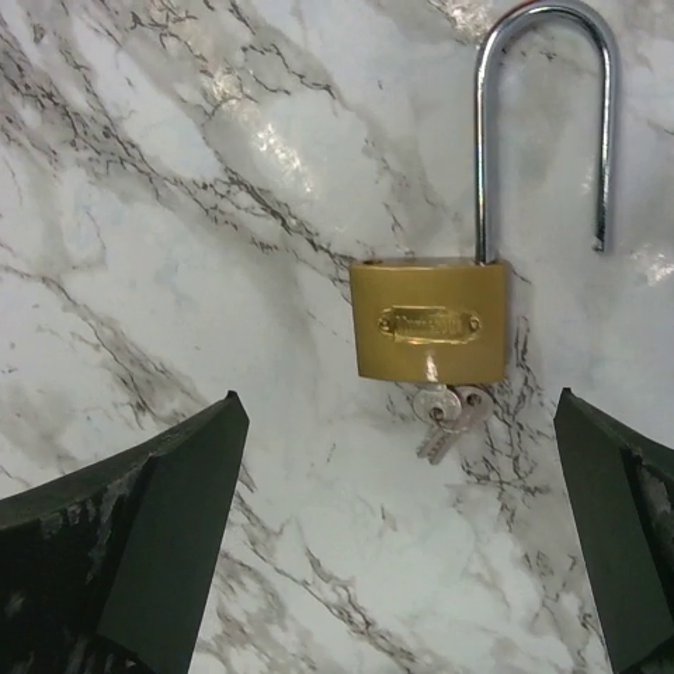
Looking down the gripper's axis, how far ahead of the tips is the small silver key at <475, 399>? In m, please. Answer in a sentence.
The gripper's remaining advance to be level with the small silver key at <475, 399> is 0.044 meters.
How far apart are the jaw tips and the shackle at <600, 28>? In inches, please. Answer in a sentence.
The distance separating the shackle at <600, 28> from the fingertips is 5.2 inches.
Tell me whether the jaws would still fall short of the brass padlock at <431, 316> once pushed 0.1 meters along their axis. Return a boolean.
False
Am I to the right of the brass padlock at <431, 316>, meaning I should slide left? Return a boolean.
False
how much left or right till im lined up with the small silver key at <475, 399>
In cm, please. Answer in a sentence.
The left/right gap between the gripper fingers and the small silver key at <475, 399> measures 2.8 centimeters to the right.
